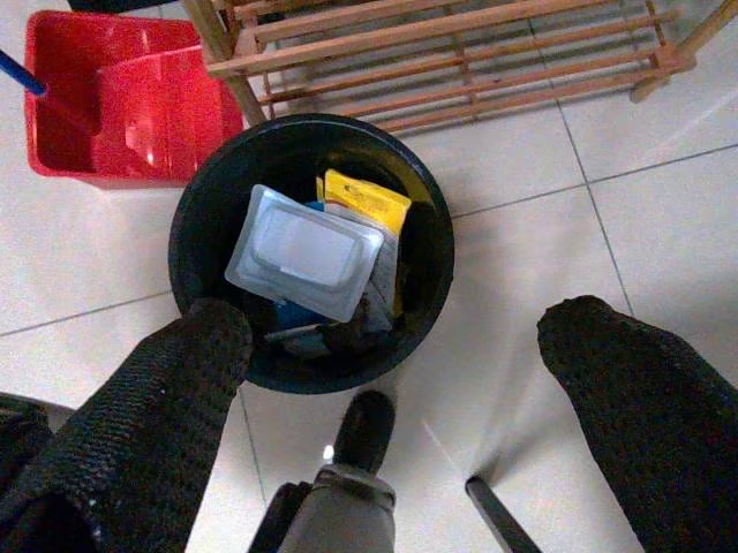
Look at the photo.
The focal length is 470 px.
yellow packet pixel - x=362, y=202
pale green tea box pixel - not in this picture
